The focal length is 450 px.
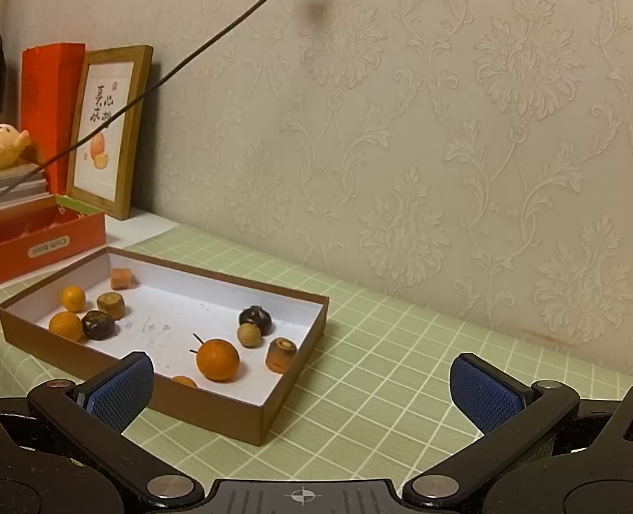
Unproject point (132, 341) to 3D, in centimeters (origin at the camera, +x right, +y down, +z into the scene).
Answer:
(-20.5, 9.5, 47.3)

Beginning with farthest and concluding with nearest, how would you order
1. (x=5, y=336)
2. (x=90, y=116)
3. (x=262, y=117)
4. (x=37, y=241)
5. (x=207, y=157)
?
(x=90, y=116)
(x=207, y=157)
(x=262, y=117)
(x=37, y=241)
(x=5, y=336)

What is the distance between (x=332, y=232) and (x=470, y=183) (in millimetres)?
229

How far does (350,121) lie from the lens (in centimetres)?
63.1

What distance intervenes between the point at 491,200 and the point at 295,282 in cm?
29.4

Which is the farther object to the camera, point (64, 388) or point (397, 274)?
point (397, 274)

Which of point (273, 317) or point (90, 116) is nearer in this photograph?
point (273, 317)

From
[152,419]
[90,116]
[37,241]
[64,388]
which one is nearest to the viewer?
[64,388]

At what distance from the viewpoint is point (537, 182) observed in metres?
0.516

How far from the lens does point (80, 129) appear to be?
90.0cm

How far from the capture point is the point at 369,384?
1.495 feet

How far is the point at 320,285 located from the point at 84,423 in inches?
22.58

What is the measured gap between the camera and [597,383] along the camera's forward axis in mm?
465

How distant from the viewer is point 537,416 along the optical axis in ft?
0.252

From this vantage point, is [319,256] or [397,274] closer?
[397,274]

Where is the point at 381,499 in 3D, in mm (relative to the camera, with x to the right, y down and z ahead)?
(9, 34, 57)

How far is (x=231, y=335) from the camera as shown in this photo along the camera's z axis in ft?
1.674

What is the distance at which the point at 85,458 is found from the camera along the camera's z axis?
64mm

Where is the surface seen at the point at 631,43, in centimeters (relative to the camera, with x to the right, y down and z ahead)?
(37.7, -25.0, 39.7)

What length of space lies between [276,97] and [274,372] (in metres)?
0.435

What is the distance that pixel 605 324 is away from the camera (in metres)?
0.506

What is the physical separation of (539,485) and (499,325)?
0.584m

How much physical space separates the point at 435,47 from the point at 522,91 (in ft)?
0.420
